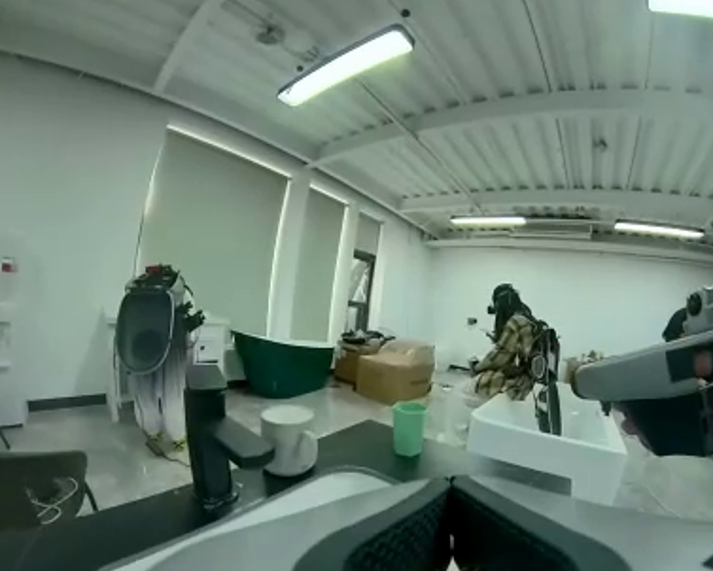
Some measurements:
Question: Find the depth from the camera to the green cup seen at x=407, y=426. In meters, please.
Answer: About 0.48 m

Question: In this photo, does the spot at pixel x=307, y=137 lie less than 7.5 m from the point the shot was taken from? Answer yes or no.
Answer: Yes

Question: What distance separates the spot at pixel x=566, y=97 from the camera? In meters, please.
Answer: About 1.66 m

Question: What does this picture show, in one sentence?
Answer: It shows a bright white room seen past a black faucet and two cups on a dark counter, with a bathtub, cardboard boxes and a person in a plaid shirt further back.

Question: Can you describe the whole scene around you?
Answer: You are in a white-walled room with a ribbed metal ceiling, long ceiling lights and tall windows covered by blinds. Close by are a dark counter with a black faucet, a white mug and a green cup, along with a white basin. Further back are a dark green bathtub, cardboard boxes, a person in a plaid shirt wearing gear on their head and back, and some equipment on the left.

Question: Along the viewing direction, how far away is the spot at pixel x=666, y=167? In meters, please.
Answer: About 1.79 m

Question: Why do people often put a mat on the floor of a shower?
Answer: It gives their feet more grip so they are less likely to slip.

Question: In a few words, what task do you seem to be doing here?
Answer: Possibly handling items around a sink

